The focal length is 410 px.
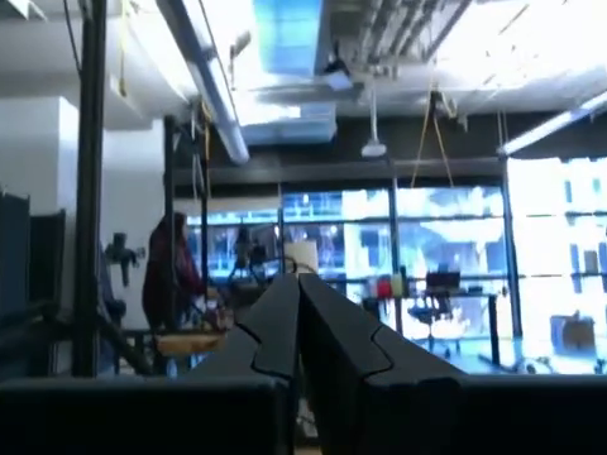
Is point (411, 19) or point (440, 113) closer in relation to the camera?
point (411, 19)

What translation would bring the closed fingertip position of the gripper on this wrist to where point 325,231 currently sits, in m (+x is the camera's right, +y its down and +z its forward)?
(0.237, 0.032, 4.633)

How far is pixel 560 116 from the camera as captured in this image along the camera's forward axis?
14.745 ft

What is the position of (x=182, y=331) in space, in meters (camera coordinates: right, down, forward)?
(-0.569, 0.489, 1.887)

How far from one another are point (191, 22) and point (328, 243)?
2.790 m

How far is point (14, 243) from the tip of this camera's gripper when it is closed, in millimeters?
3645

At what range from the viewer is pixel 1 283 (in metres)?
2.792

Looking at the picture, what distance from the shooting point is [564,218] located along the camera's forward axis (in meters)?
4.772

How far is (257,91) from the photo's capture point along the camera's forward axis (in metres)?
3.997

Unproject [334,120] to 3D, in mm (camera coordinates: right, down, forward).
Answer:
(327, -1173, 4553)

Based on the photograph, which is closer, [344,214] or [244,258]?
[244,258]

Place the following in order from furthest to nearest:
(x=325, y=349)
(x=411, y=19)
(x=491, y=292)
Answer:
1. (x=491, y=292)
2. (x=411, y=19)
3. (x=325, y=349)

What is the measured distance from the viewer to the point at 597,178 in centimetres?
481.3

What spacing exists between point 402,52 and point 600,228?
2.959 meters

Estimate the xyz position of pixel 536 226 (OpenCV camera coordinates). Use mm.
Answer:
(2559, -8, 4768)

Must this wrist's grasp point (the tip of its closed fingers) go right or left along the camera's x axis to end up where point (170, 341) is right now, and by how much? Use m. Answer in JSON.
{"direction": "left", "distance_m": 0.577}

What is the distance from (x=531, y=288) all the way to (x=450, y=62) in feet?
8.436

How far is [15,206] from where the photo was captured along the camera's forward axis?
10.001ft

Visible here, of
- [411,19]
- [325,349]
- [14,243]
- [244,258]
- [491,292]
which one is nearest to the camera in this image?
[325,349]

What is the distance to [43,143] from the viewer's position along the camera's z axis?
10.405 feet

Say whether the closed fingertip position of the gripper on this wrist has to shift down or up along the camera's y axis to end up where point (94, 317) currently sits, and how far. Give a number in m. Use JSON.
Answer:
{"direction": "down", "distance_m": 0.147}

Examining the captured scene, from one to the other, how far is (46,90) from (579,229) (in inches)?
216.14

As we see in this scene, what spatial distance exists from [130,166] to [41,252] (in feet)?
3.387

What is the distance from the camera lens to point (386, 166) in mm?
4849

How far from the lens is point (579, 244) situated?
15.503 feet

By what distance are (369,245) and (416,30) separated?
2.233 meters
